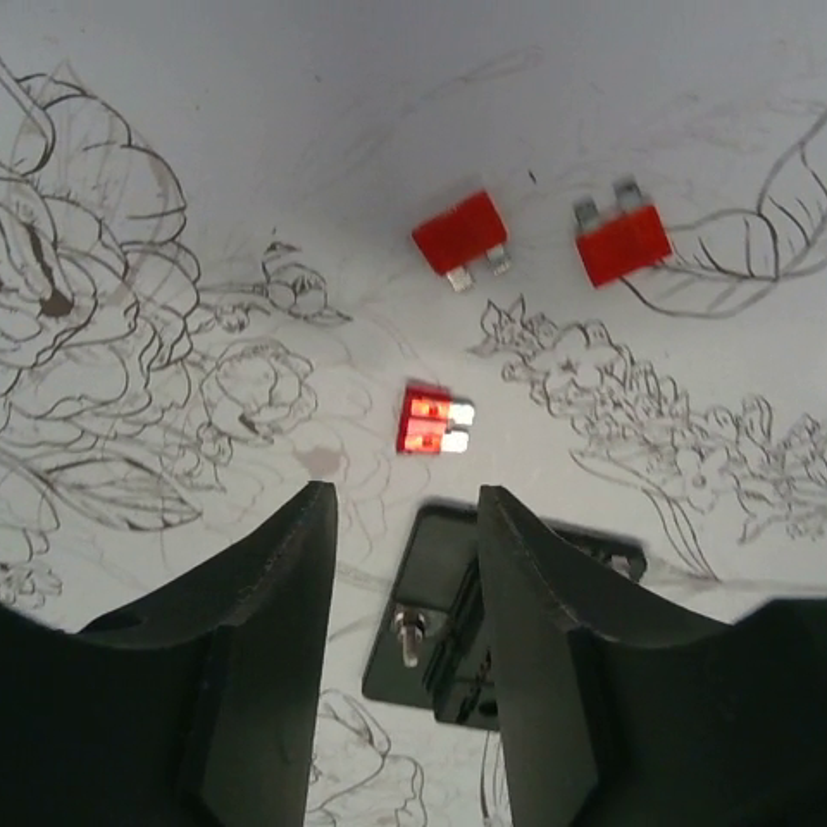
**Question:** I'd like the distance from the camera to the loose red fuse at 435,419. A rough figure will do. Don't use digits.
**Answer:** Eighteen centimetres

**Question:** is the loose red fuse at 435,419 more right than the gripper fingers
**Answer:** Yes

